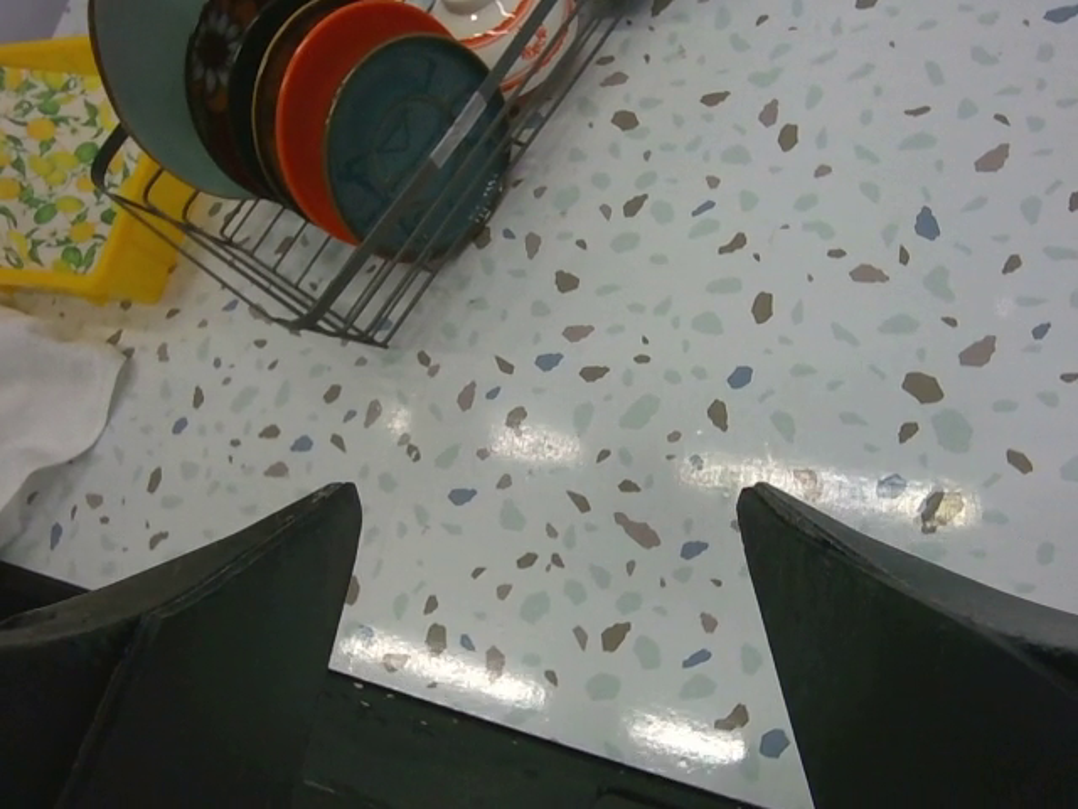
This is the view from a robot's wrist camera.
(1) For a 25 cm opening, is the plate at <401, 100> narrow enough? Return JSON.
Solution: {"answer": true}
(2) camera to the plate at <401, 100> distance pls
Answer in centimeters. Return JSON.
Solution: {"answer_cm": 39.6}
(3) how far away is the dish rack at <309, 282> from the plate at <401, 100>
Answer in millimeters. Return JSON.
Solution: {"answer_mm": 178}
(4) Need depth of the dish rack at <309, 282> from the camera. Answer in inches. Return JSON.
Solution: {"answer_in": 20.3}
